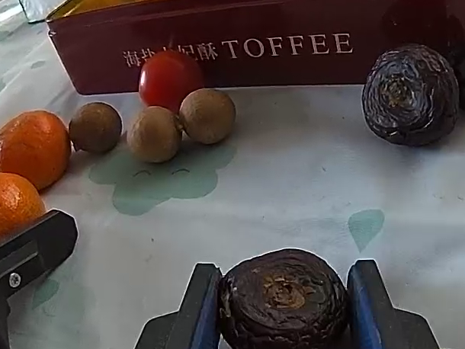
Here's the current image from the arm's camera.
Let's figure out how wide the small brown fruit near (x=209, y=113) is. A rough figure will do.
About 23 millimeters.
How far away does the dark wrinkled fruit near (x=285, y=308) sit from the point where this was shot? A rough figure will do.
About 107 millimeters.
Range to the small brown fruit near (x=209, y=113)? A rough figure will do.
About 188 millimeters.
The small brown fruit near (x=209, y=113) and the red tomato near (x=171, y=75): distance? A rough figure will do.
About 35 millimeters.
